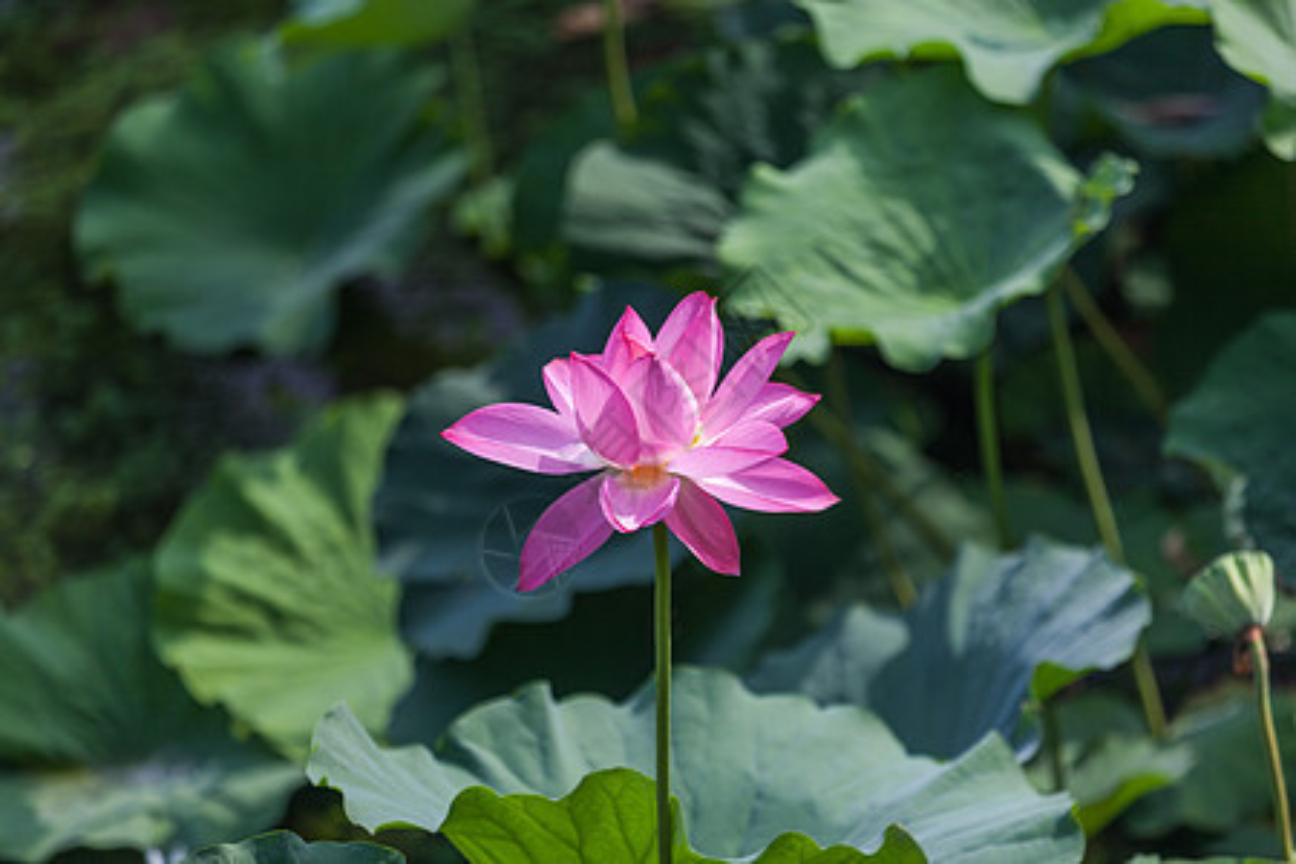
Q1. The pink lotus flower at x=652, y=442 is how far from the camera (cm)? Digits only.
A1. 119.4

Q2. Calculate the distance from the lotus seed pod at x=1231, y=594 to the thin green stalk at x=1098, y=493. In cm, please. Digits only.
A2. 50.5

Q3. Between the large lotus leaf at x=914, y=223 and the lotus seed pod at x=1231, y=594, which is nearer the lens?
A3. lotus seed pod

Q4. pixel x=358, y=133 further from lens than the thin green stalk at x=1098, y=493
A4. yes

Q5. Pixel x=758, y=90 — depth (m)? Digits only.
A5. 2.065

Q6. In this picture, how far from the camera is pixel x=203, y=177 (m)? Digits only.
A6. 2.463

